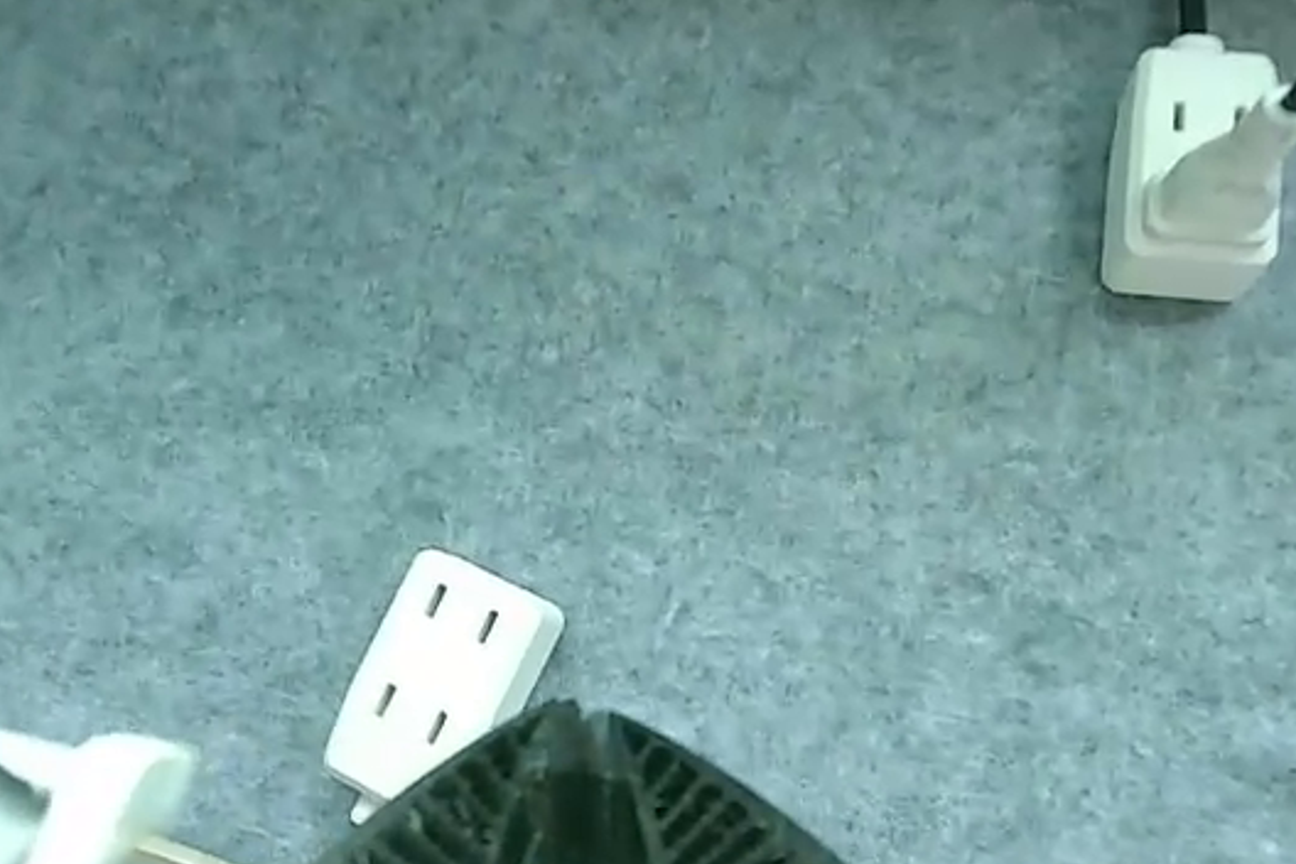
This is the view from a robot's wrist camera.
would the white plug at (1206, 133) be more than 70 millimetres across
Write 1 for yes and 0 for no.
0

what's the real distance the white plug at (1206, 133) to the white slotted socket block at (452, 666)
Answer in millimeters.
about 189 millimetres

Tell me how long the white plug at (1206, 133) is, end to end. Answer in millimeters.
about 54 millimetres

How far does the camera sit from the white plug at (1206, 133), in millimeters?
about 231 millimetres

